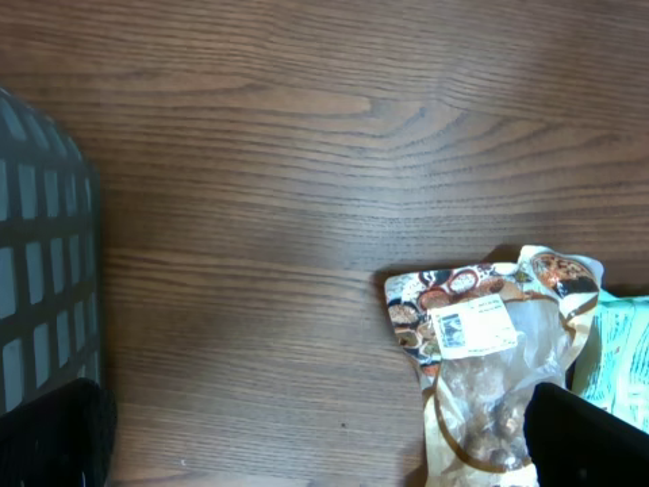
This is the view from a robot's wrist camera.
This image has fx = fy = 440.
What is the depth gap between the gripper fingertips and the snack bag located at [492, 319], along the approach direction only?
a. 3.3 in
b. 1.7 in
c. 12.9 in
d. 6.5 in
d
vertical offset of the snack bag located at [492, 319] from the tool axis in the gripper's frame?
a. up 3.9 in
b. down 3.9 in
b
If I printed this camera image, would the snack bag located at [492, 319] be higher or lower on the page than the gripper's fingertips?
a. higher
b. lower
a
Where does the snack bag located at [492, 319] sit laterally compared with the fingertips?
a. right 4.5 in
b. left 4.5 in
a
